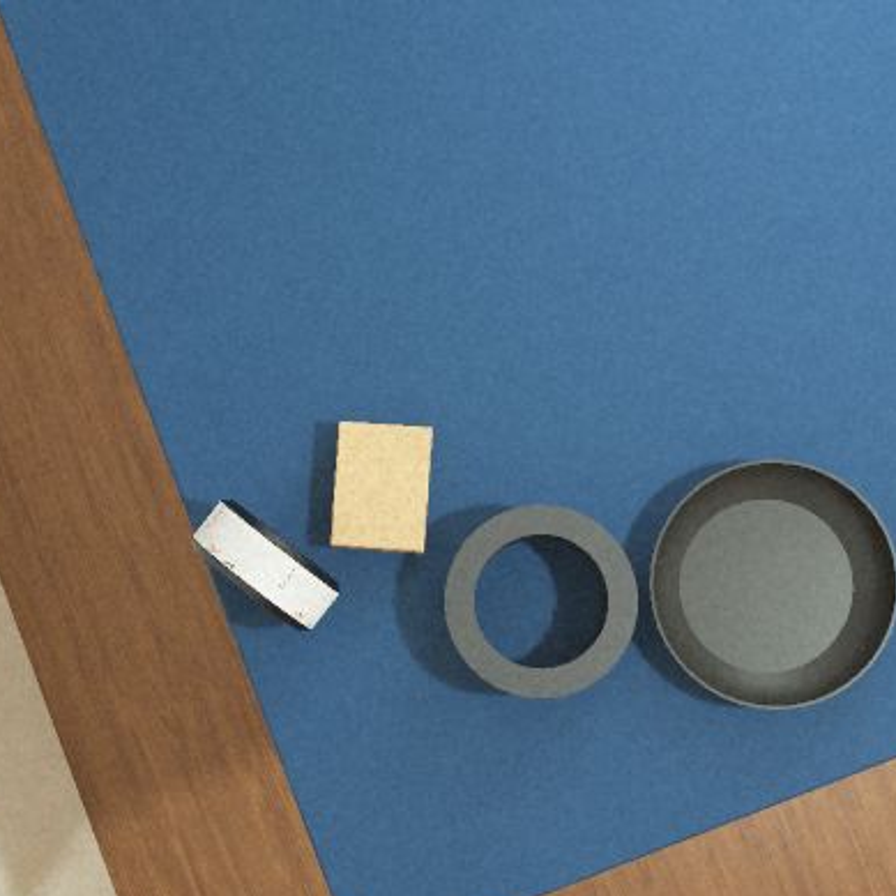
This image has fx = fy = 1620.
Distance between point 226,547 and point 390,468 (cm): 11.4 cm
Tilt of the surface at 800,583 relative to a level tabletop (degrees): 0°
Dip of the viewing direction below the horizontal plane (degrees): 83°
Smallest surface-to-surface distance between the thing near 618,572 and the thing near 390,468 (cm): 1.8 cm
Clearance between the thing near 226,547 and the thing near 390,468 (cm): 1.4 cm
